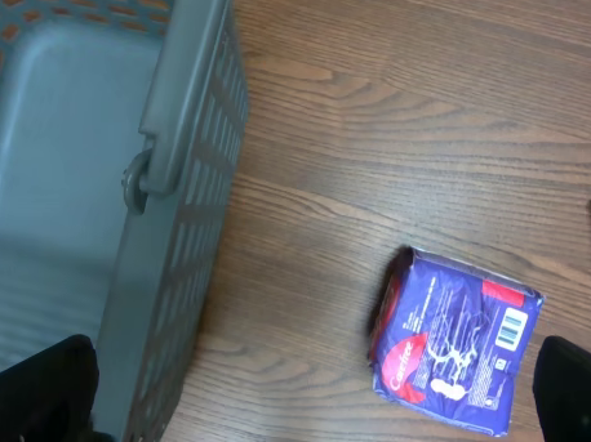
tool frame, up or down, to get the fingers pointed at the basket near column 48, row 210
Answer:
down
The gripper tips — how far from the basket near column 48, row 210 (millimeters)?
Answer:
412
